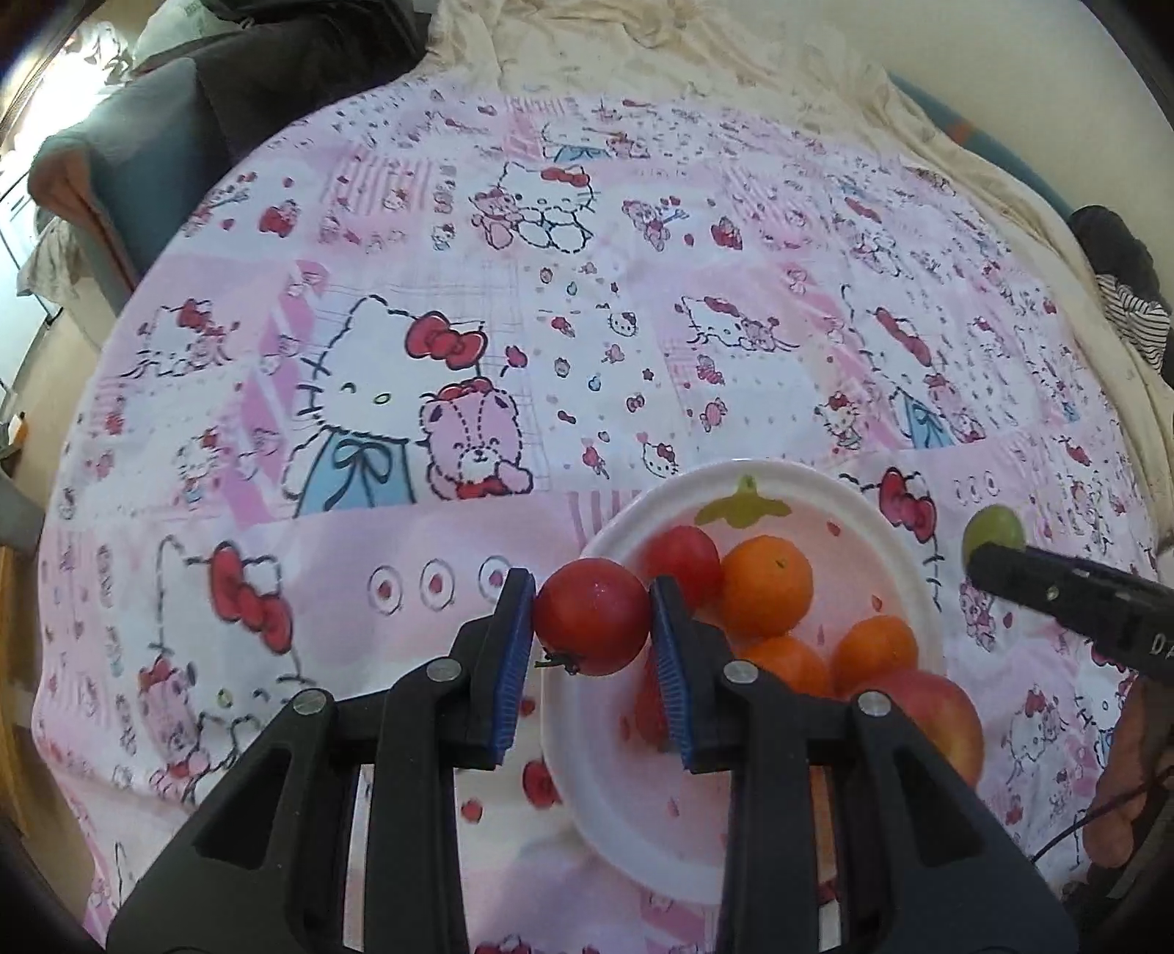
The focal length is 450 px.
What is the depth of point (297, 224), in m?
0.215
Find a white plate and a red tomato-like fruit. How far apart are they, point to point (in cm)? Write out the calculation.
White plate: at (650, 816), depth ≈ 13.8 cm
Red tomato-like fruit: at (593, 614), depth ≈ 10.6 cm
Offset across the image ≈ 10.2 cm
Depth offset = 13.8 - 10.6 = 3.2 cm
Straight-line distance = sqrt(offset across the image^2 + depth offset^2) = sqrt(10.2^2 + 3.2^2) = 10.7 cm
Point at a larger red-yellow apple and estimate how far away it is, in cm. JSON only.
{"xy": [931, 700], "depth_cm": 10.5}
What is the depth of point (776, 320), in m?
0.264
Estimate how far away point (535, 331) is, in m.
0.226
